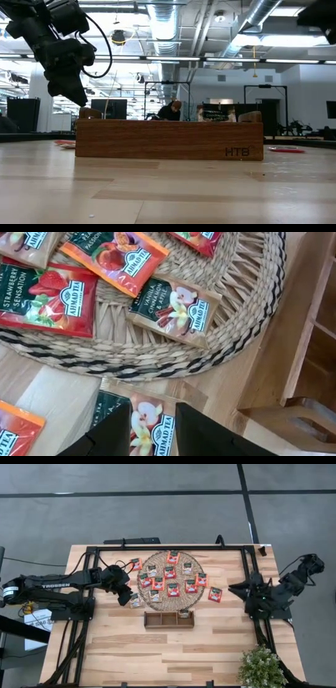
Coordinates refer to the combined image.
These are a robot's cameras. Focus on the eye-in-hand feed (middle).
Please find the distance between the pale vanilla sachet seen at (153,433) and the gripper's fingertips. Roughly 9.0 cm.
